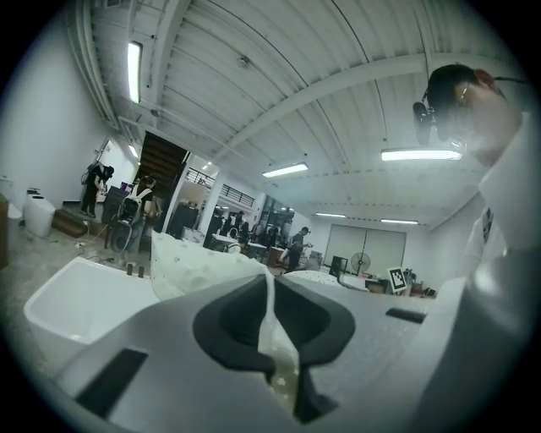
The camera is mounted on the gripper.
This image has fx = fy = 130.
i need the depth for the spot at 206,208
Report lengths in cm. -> 309.3 cm
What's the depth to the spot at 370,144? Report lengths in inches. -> 59.6 in
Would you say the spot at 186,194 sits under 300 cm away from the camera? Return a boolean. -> false
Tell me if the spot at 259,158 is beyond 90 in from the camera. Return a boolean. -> true
